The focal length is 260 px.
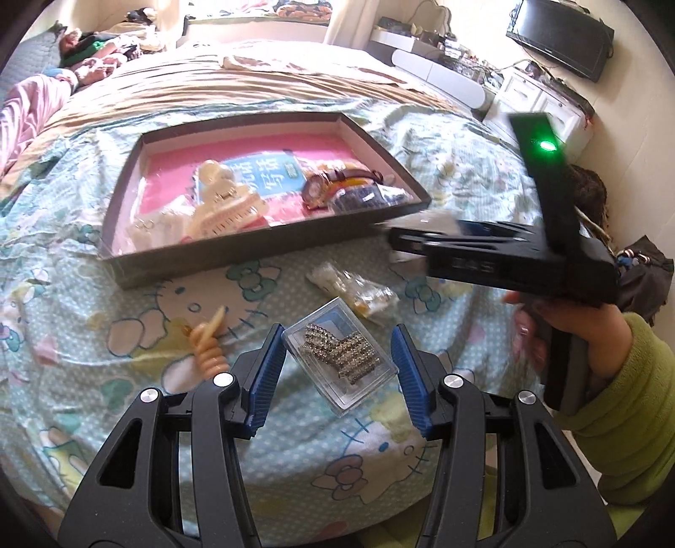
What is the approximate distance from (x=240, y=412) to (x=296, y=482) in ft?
0.33

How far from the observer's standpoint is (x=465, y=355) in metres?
0.18

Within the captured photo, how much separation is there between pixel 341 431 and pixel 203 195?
0.20 meters

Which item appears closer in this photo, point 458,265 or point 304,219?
point 458,265

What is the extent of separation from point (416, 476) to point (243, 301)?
0.19 meters

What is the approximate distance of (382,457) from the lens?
13.0 centimetres

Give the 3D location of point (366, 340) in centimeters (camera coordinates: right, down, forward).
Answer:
(1.3, 3.1, 10.9)

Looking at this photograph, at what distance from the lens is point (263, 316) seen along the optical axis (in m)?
0.17

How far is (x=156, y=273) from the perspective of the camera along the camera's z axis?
0.536ft

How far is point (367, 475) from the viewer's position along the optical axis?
0.13 m

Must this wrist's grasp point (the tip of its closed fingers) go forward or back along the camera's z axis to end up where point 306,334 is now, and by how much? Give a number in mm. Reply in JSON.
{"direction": "back", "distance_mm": 20}

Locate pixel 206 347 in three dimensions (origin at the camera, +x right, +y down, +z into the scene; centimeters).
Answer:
(-8.0, 4.8, 13.9)

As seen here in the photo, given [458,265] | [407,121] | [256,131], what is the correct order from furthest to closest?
[407,121]
[256,131]
[458,265]

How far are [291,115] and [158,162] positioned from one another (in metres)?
0.20

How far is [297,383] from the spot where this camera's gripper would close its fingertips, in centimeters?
4.9

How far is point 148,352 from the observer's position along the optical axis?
5.31 inches

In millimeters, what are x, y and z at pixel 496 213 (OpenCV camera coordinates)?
(240, -85, 333)

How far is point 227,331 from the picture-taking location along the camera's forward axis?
0.16 metres

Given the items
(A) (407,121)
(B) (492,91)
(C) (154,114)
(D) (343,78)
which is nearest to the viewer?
(C) (154,114)

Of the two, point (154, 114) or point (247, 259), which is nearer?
point (247, 259)

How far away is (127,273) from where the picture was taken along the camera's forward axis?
148mm

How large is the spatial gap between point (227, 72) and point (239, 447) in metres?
0.87

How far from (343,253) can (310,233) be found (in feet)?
0.12

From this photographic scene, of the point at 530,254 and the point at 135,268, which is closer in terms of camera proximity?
the point at 530,254

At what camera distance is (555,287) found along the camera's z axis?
97 millimetres

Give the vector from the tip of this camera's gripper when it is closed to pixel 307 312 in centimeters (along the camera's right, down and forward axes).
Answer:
(-2.1, -0.3, 5.6)

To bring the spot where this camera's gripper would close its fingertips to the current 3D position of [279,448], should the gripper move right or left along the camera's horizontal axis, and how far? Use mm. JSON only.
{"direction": "left", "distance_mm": 34}
